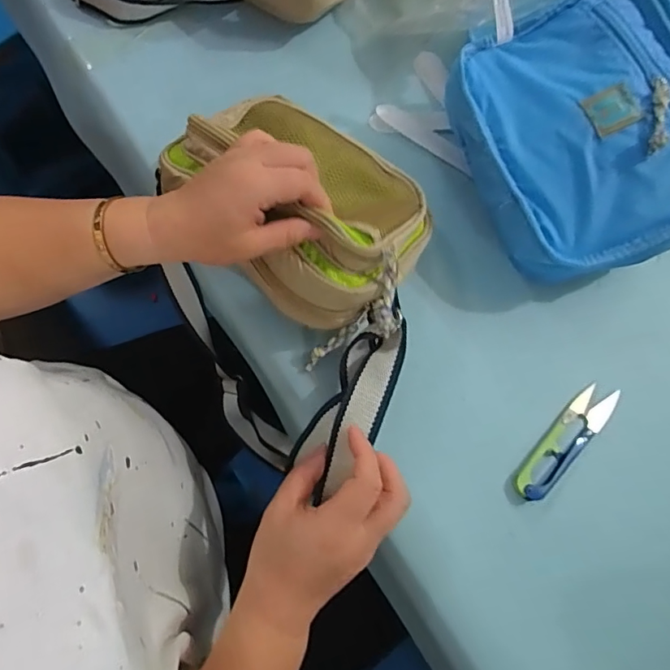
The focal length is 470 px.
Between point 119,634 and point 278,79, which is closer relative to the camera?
point 119,634

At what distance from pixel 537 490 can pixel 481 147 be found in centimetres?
27.5

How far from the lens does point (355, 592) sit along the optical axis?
0.58m

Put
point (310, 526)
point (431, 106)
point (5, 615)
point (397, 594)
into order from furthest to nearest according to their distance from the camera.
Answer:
1. point (431, 106)
2. point (397, 594)
3. point (310, 526)
4. point (5, 615)

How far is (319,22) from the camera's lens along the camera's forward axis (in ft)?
1.65

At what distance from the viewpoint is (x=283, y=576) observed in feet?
1.02

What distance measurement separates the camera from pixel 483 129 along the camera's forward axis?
0.39 metres

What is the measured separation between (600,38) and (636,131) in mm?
86

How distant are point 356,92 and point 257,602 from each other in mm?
480

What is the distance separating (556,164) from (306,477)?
0.31 metres

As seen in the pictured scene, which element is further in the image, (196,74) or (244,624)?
(196,74)

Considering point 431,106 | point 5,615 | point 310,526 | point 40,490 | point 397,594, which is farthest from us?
point 431,106

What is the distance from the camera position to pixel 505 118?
1.288 ft

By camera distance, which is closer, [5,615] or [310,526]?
[5,615]

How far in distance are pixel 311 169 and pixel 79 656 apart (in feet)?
0.95

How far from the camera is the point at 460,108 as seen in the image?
0.41 m

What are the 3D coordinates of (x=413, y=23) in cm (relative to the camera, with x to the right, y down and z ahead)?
(7.7, -32.0, 46.8)

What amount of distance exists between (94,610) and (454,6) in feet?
1.80

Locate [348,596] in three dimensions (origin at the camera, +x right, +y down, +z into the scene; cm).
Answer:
(1.0, 30.3, 58.3)

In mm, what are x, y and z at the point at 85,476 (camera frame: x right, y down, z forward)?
(-131, 72, 235)

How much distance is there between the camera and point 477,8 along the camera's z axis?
0.44 meters

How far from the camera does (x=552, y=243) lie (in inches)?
15.33

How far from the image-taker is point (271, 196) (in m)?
0.30
